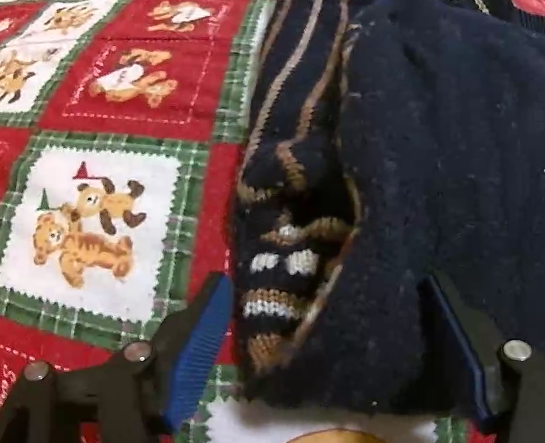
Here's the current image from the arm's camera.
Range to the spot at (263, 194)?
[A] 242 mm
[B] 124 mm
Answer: [B] 124 mm
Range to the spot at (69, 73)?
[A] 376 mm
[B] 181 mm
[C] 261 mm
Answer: [B] 181 mm
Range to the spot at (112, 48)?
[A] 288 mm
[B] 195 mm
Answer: [B] 195 mm
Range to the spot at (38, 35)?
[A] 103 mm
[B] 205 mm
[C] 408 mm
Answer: [B] 205 mm
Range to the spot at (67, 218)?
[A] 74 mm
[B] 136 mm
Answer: [B] 136 mm
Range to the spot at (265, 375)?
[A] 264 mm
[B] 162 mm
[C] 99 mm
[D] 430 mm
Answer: [C] 99 mm
